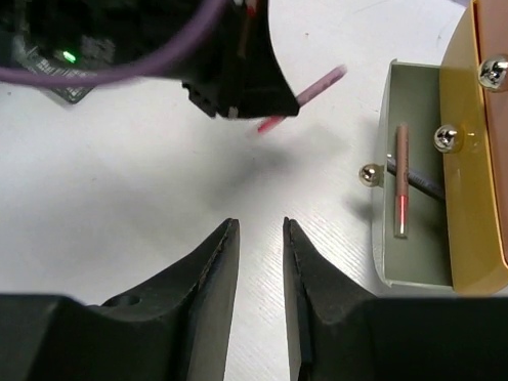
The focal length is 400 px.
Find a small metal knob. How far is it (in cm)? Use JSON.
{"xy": [499, 71], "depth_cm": 23.4}
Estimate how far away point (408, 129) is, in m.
0.38
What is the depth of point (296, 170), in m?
0.45
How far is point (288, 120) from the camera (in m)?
0.48
